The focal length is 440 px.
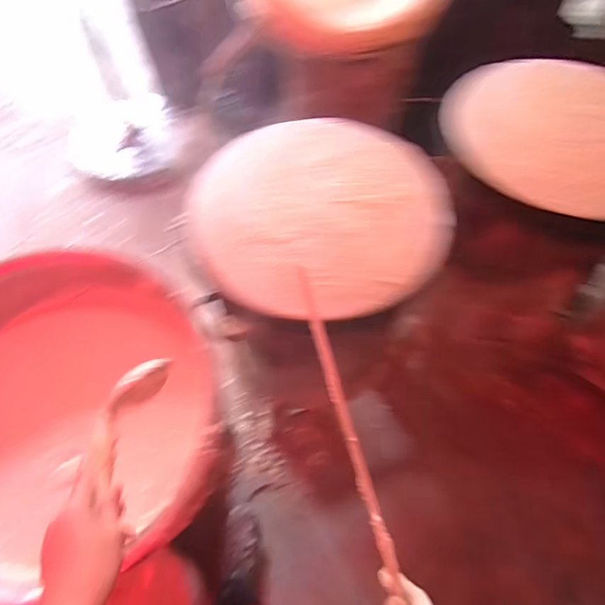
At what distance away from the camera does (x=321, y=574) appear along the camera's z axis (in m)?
1.068

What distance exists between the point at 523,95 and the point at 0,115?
224.4cm

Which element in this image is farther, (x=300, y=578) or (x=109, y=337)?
(x=300, y=578)

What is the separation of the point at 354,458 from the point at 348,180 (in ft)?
1.353

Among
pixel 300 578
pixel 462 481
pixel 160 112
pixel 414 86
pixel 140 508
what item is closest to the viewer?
pixel 140 508

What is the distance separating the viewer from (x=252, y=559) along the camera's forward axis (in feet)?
3.593

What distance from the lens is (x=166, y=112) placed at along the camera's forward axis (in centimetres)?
186.5

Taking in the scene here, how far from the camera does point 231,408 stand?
4.370 ft

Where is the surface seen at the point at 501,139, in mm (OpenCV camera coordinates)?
(335, -274, 741)

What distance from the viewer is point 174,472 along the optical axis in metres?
0.684

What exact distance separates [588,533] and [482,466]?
0.300m

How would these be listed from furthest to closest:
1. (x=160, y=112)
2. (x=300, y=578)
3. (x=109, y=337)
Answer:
(x=160, y=112) > (x=300, y=578) > (x=109, y=337)

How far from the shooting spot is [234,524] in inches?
44.32

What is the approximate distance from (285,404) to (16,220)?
1585 mm

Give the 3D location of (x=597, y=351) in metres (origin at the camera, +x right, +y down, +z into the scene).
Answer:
(0.740, 0.122, 1.107)

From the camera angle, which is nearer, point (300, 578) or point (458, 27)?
point (300, 578)

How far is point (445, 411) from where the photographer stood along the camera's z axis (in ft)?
4.440

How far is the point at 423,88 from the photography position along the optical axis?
1.580 m

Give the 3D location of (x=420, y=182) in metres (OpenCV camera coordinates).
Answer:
(0.178, -0.182, 0.668)

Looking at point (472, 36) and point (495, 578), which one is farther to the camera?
point (472, 36)

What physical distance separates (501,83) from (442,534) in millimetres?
1167

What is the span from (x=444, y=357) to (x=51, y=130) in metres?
1.948

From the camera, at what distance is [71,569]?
1.185 ft
